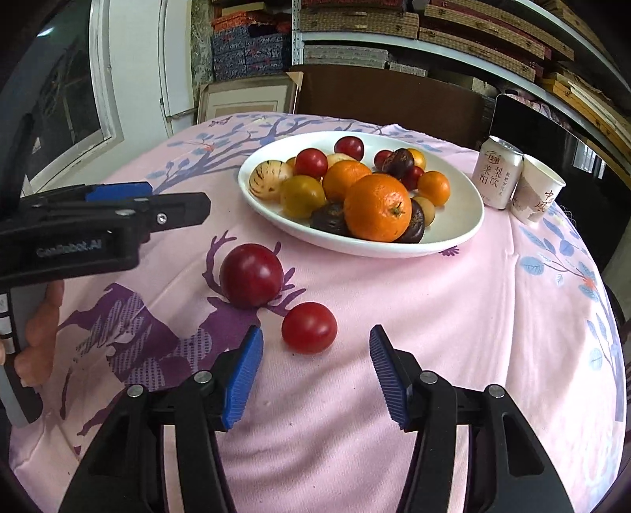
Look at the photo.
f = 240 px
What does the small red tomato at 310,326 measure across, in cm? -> Maybe 2.9 cm.
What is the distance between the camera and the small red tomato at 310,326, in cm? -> Its depth is about 12.3 cm.
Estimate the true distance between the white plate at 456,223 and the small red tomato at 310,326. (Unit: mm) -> ~170 mm
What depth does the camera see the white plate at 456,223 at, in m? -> Depth: 0.198 m.
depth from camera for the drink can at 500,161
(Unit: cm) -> The drink can at 500,161 sits about 21.2 cm away.
